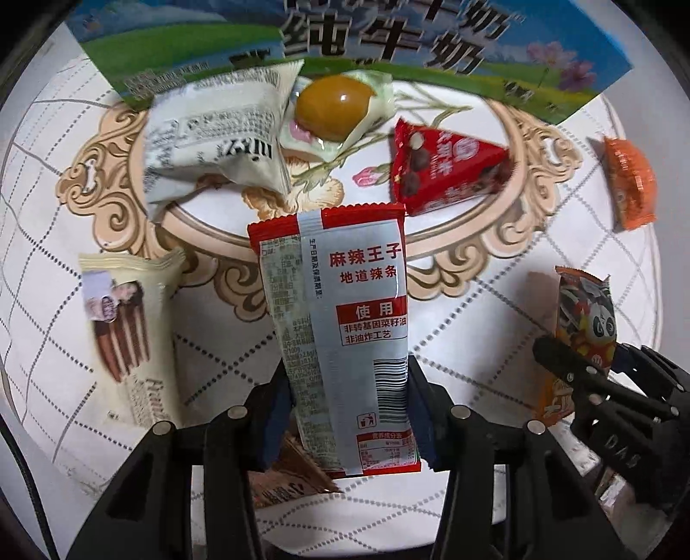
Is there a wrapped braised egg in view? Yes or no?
yes

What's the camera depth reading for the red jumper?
I don't see a red jumper.

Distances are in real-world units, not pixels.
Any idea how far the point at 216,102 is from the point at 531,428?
0.195 m

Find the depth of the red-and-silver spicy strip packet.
0.091 m

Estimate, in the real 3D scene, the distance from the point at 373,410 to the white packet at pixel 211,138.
0.146 m

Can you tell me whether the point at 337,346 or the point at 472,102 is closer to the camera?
the point at 337,346

